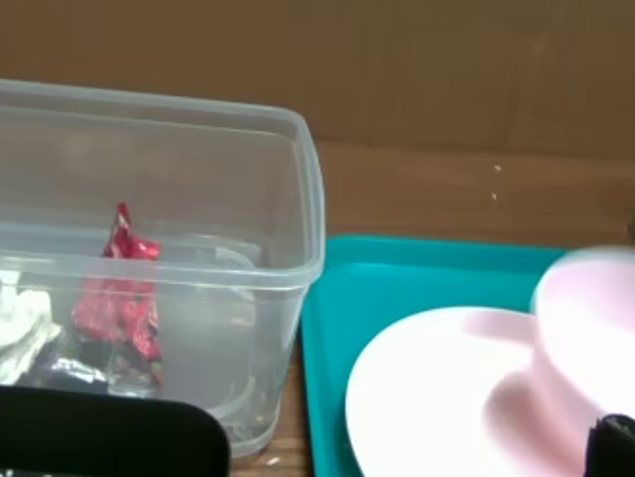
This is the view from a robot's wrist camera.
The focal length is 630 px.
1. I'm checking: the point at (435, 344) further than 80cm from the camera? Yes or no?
No
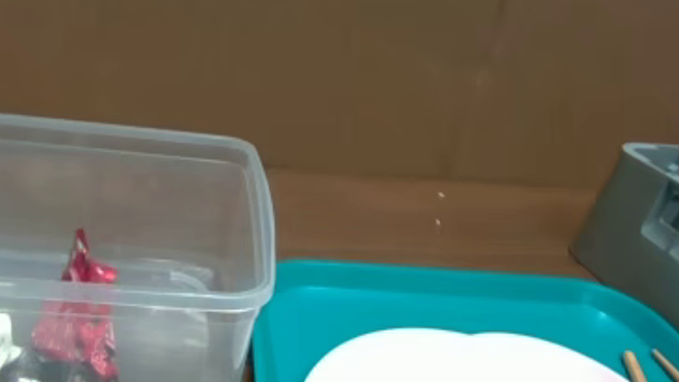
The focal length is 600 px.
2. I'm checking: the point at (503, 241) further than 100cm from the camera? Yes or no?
No
